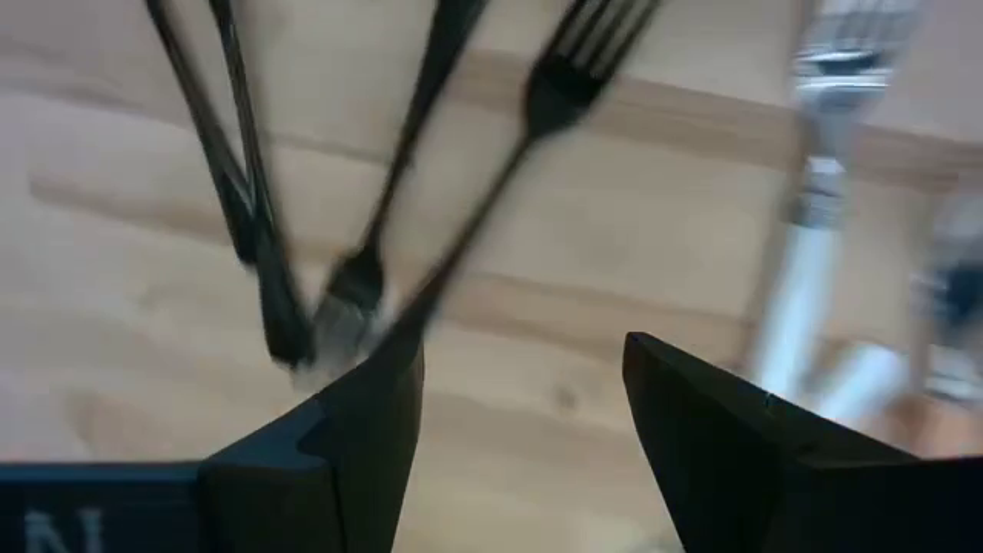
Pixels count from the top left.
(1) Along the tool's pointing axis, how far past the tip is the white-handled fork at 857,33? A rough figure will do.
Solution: 7 cm along the approach axis.
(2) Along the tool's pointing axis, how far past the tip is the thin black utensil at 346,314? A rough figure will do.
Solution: 9 cm along the approach axis.
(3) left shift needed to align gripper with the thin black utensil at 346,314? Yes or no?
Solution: Yes.
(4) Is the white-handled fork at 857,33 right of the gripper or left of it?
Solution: Right for the white-handled fork at 857,33.
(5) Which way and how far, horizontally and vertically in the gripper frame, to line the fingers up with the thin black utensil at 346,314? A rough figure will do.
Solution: Shift 7 cm to the left and 3 cm down.
